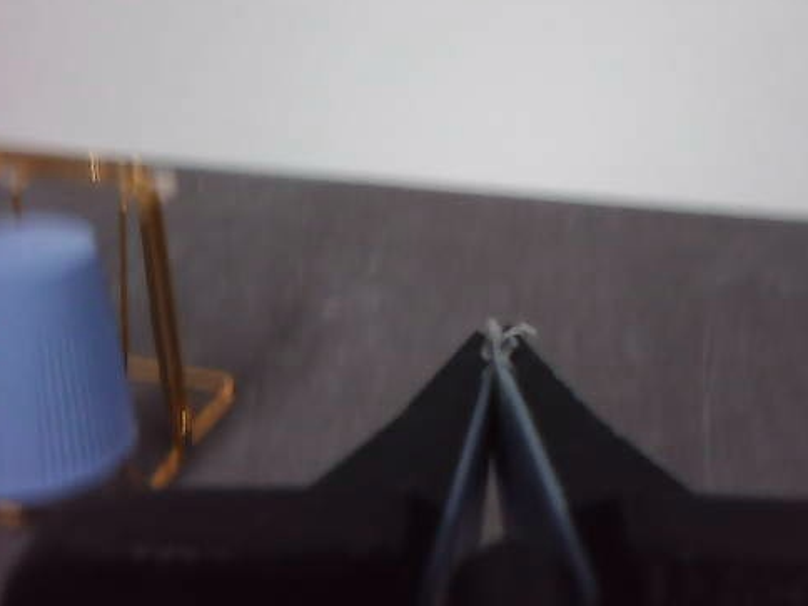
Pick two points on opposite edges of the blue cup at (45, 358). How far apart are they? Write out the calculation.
Real span ≈ 12.6 cm
Edges: (45, 216), (45, 501)
Apparent span = 501 - 216 = 285 px
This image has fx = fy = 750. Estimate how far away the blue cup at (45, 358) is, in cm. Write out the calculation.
Distance = focal length * real span / apparent span = 750 * 12.6 / 285 = 33.2 cm
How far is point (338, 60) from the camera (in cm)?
77.1
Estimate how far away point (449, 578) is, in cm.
8.1
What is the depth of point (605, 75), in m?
0.767
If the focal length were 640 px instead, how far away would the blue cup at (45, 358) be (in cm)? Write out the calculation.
Distance = focal length * real span / apparent span = 640 * 12.6 / 285 = 28.3 cm
